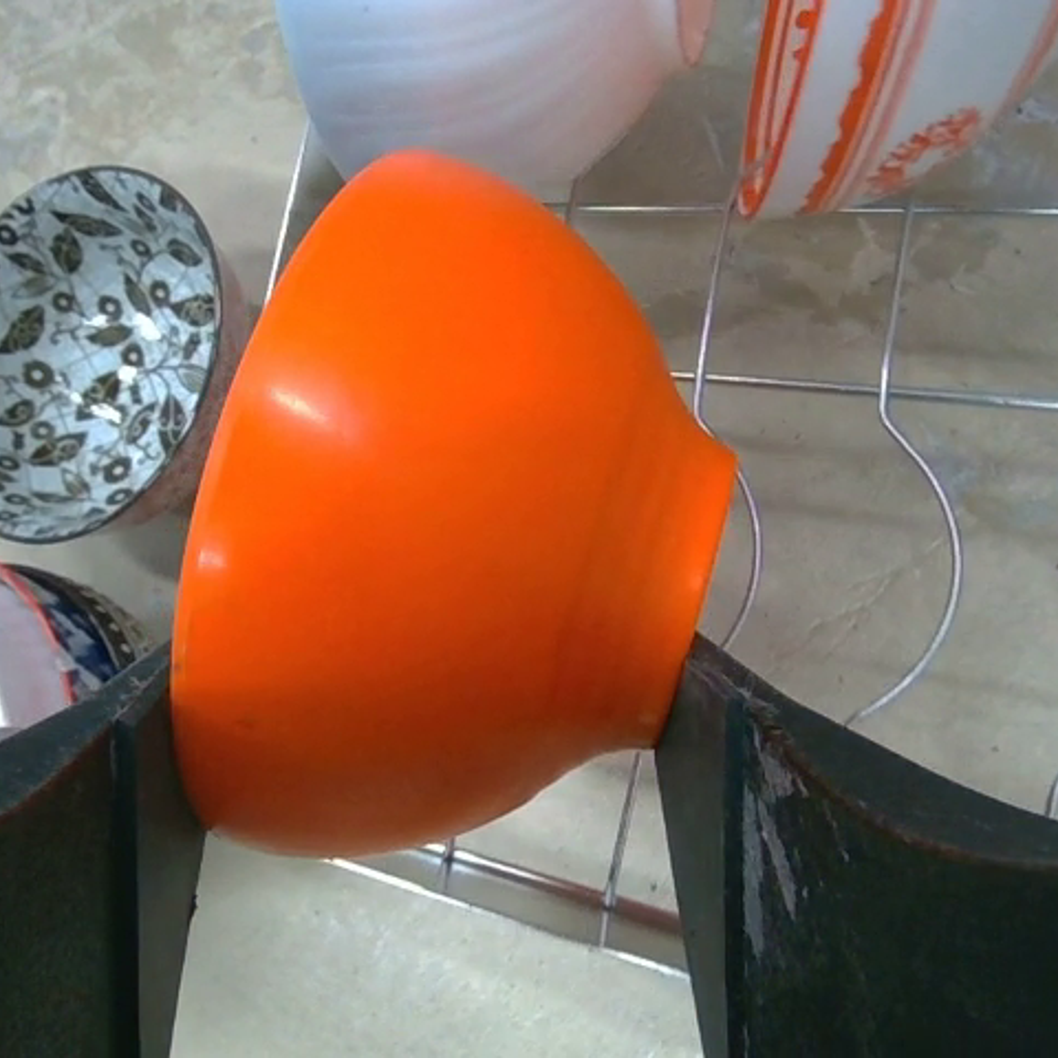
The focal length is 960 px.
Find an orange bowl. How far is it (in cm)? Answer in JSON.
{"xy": [472, 479], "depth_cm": 10.8}
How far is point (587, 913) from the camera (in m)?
0.25
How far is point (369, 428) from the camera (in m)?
0.11
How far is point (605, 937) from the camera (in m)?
0.25
